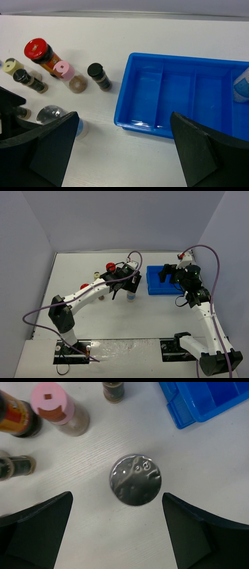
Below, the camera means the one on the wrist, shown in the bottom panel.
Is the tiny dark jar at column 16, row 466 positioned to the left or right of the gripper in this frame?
Left
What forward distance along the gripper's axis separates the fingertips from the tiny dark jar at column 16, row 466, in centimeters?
8.9 cm
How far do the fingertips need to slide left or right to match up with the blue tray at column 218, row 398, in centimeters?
18.1 cm right
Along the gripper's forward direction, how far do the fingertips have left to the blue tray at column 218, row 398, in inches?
8.3 in
